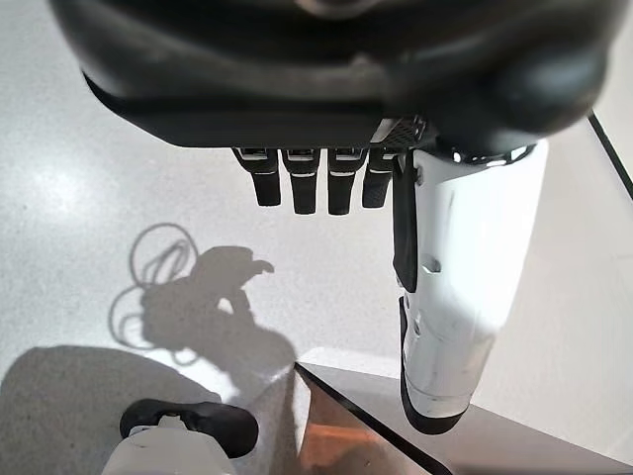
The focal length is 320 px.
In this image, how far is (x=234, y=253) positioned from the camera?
62.3 centimetres

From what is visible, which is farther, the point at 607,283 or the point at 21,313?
the point at 607,283

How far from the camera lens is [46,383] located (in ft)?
1.488

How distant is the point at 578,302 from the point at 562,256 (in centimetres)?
13.6

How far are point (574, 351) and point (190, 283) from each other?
994 millimetres

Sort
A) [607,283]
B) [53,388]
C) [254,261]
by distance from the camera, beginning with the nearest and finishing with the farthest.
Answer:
1. [53,388]
2. [254,261]
3. [607,283]

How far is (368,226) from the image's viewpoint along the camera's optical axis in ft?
2.522

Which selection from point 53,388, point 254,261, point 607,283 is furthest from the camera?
point 607,283

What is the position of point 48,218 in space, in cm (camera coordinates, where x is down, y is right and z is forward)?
(-2.6, -44.6, 51.7)

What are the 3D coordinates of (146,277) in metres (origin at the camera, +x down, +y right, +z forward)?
(0.075, -0.304, 0.548)

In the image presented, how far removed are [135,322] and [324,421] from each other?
373 mm

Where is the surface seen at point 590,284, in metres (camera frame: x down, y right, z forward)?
(0.155, 0.814, 0.981)

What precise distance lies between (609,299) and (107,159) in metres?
1.389

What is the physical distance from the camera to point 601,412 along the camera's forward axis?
2.796 feet

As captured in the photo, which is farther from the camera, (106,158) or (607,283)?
(607,283)

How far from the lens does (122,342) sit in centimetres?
50.5

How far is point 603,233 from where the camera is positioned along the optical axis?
1077mm

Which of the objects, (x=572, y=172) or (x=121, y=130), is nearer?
(x=121, y=130)

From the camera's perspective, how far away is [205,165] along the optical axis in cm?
65.2

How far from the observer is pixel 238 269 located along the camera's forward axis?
24.30 inches

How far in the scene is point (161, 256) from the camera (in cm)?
56.8

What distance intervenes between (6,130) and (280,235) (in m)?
0.493

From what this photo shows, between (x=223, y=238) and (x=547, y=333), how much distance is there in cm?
86.2
